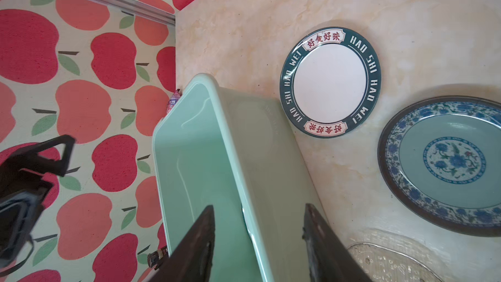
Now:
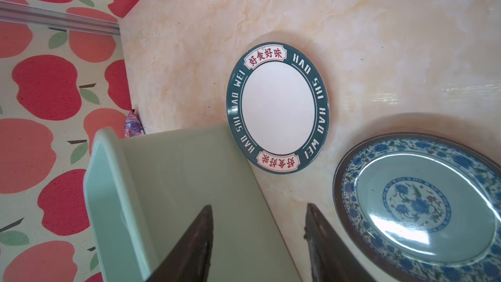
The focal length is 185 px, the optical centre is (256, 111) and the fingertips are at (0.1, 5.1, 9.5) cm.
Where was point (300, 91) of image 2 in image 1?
[353, 68]
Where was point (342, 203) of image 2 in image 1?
[385, 161]
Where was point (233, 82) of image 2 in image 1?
[289, 61]
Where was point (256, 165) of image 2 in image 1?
[303, 132]
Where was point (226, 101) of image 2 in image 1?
[279, 78]
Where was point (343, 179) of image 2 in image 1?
[388, 140]
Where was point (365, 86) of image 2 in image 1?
[414, 63]
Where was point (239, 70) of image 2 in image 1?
[296, 51]
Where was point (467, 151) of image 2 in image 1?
out of view
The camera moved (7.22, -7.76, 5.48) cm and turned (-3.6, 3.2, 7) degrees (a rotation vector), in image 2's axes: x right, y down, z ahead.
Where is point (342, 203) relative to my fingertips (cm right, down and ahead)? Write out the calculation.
In image 1: (385, 161)
Lens distortion: small
Without the rotation = (385, 161) rotated by (3.6, -3.2, -7) degrees = (373, 133)
Disparity in y = 133 - 203 = -70 px
Pixels from centre = 133 - 111 = 22 px
Depth = (focal length · move down - pixels from centre · move ahead) / disparity = (185 · (-7.76) - 22 · 5.48) / (-70) = (-1435.6 - 120.56) / (-70) = -1556.16 / (-70) = 22.2 cm
Right of the camera ≈ 10.3 cm
Down from the camera ≈ 10.4 cm
Offset = (right, down, depth) - fingertips = (10.3, 10.4, 22.2) - (0.1, 5.1, 9.5) = (10.2, 5.3, 12.7) cm
Is that point where the fingertips would close? no
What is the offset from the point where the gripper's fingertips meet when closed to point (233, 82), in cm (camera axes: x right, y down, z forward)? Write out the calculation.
In image 1: (289, 61)
Lens distortion: small
Without the rotation = (289, 61) rotated by (3.6, -3.2, -7) degrees = (272, 46)
Disparity in x = 272 - 233 = 39 px
Pixels from centre = 272 - 256 = 16 px
Depth = (focal length · move right - pixels from centre · move ahead) / disparity = (185 · 7.22 - 16 · 5.48) / 39 = (1335.7 - 87.68) / 39 = 1248.02 / 39 = 32.0 cm
Right of the camera ≈ -3.9 cm
Down from the camera ≈ -4.7 cm
Offset = (right, down, depth) - fingertips = (-3.9, -4.7, 32.0) - (0.1, 5.1, 9.5) = (-4.0, -9.8, 22.5) cm
Is that point where the fingertips would close? no
